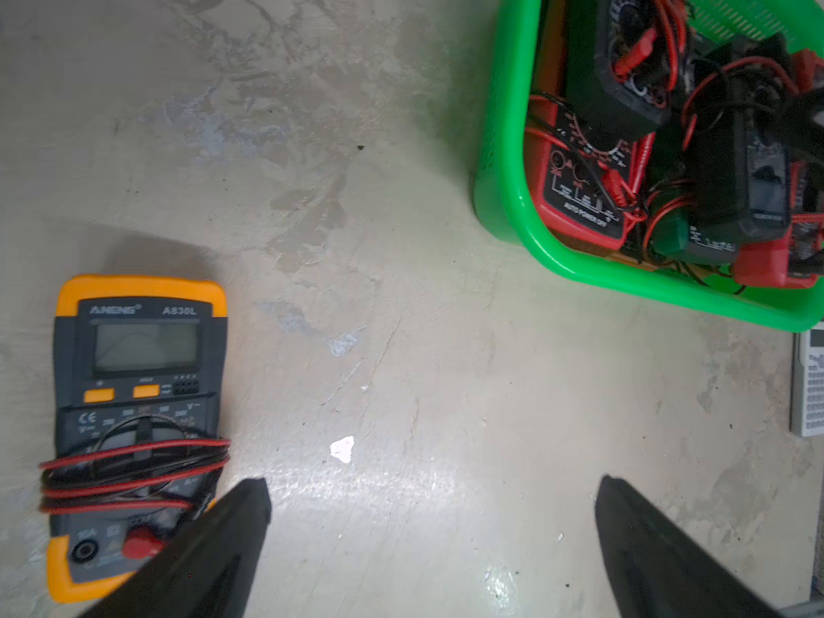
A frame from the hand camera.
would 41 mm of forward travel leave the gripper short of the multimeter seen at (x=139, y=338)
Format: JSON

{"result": true}

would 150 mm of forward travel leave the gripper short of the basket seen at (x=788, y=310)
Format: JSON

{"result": true}

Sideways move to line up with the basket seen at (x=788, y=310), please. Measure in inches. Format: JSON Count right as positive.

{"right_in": 12.4}

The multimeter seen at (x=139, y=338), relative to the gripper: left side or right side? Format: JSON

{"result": "left"}

